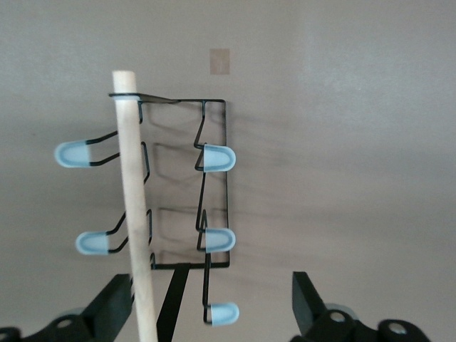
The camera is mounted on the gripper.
Input: Cropping away the half of the image with the rod at pixel (x=135, y=206), which half would be kept, left or right?
Output: Right.
Input: The rod at pixel (x=135, y=206) lands on which side, left or right, if the image is flipped side-to-side?
Output: Right.
